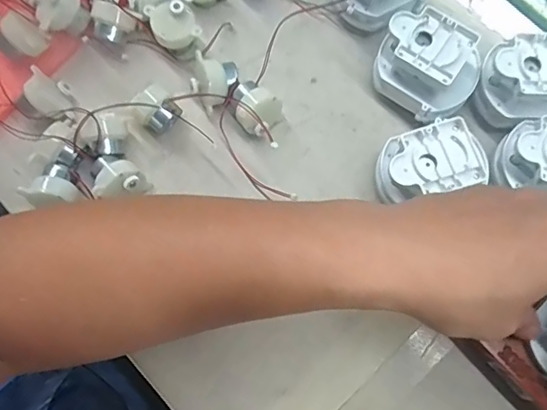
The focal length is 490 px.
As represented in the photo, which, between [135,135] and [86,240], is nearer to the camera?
[86,240]

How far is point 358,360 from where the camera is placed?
32.1 cm

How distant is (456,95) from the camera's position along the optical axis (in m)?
0.334

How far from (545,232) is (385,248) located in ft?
0.232

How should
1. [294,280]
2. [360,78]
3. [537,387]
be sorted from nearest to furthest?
1. [294,280]
2. [537,387]
3. [360,78]

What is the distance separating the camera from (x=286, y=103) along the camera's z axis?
361 millimetres

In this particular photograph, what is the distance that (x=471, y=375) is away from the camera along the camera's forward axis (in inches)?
12.47

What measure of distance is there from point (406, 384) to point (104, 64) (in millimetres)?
318

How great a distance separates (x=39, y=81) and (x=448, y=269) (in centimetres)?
29.7

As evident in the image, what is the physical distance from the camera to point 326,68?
37.3cm

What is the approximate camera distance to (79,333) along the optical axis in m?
0.255

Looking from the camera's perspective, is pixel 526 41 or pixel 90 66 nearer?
pixel 526 41

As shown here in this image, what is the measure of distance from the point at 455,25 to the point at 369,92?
74 millimetres

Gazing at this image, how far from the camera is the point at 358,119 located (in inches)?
14.27

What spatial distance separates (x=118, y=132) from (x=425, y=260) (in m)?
0.231

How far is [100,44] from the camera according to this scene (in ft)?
1.211

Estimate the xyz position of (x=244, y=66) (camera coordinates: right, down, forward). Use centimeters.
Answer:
(-2.3, -10.6, 37.6)

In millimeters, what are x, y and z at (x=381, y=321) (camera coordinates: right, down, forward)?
(72, 77, 323)

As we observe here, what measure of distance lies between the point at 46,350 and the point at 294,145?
0.675ft

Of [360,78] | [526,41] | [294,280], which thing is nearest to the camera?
[294,280]

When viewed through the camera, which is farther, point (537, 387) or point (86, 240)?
point (537, 387)

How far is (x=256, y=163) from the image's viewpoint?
0.354 metres

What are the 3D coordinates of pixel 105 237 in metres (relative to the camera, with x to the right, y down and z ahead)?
(-0.081, 0.016, 0.238)
